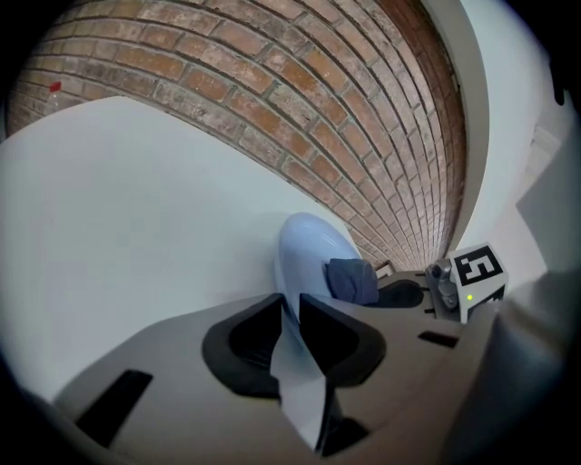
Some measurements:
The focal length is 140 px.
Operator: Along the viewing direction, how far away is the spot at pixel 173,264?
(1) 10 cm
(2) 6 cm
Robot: (1) 10 cm
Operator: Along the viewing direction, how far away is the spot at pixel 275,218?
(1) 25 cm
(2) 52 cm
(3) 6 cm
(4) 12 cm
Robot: (1) 25 cm
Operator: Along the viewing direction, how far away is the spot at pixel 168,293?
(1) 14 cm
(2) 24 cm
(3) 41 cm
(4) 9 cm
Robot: (4) 9 cm
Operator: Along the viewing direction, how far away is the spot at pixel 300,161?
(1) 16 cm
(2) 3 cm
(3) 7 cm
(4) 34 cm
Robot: (4) 34 cm
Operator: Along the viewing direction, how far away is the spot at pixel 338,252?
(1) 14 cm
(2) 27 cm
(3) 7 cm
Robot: (2) 27 cm
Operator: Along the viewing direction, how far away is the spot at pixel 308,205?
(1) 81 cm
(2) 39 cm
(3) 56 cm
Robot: (2) 39 cm
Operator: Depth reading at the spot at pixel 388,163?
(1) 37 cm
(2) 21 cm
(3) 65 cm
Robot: (1) 37 cm
